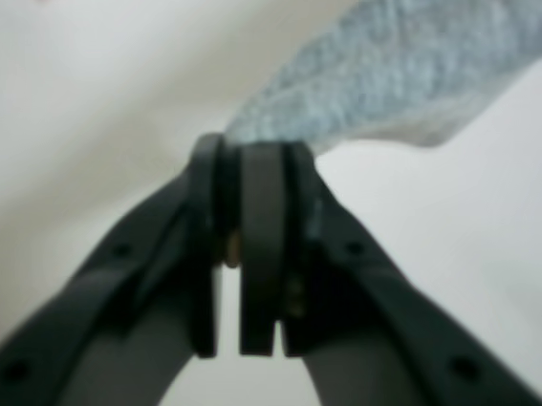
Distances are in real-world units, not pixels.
Distance from point (4, 33) to point (410, 327)? Reply in plain English.
The distance from point (410, 327) to point (4, 33) is 13.5 in.
Depth ordering question: point (20, 11) in front of point (410, 327) relative to the camera?
no
What distance separates point (369, 400) from the camera? Reply in plain English.
The scene depth at point (369, 400) is 3.0 in.
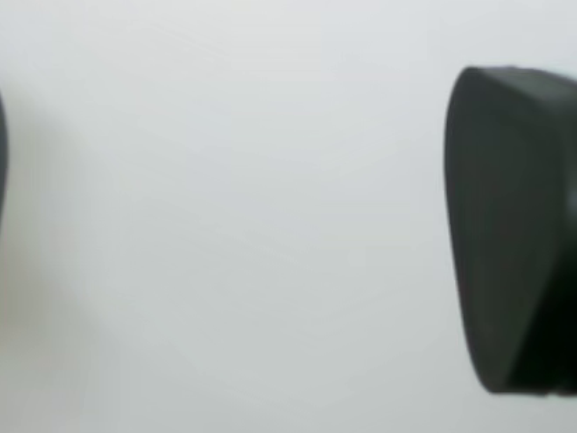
Distance from point (272, 397) to point (408, 63)? Reply in plain English.
The distance from point (408, 63) to point (272, 397) is 5.0 in.
Depth ordering question: point (551, 379) in front of point (408, 63) relative to the camera?
yes
What distance separates point (39, 121) from the camera? Reply in plain English.
The scene depth at point (39, 121) is 11.5 in.
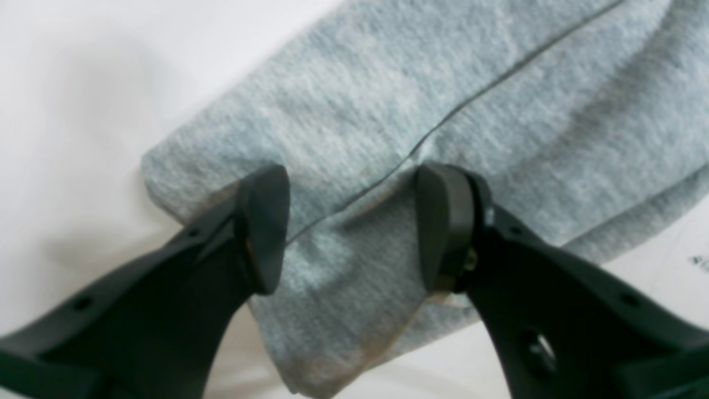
Distance from point (466, 55) to point (334, 359)? Reply in plain English.
The distance from point (334, 359) to point (466, 55) is 5.5 in.
What distance separates point (251, 89) from the camera? Reply in plain English.
The scene depth at point (251, 89) is 4.9 in.
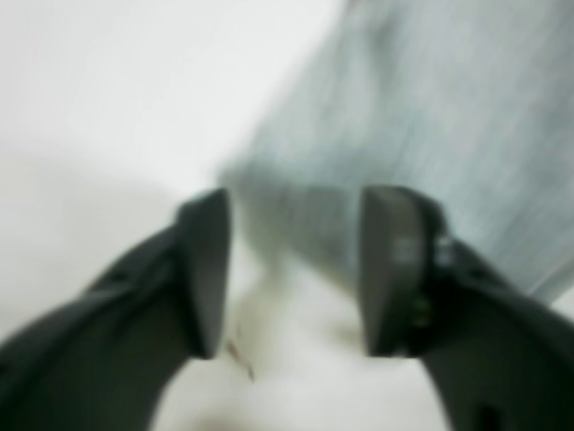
Distance from point (190, 386) to point (303, 271)? Reply in plain English.
The distance from point (303, 271) to point (190, 386) is 3.6 in.
What distance separates point (132, 201) from the camera? Reply in plain English.
The scene depth at point (132, 201) is 8.3 in.
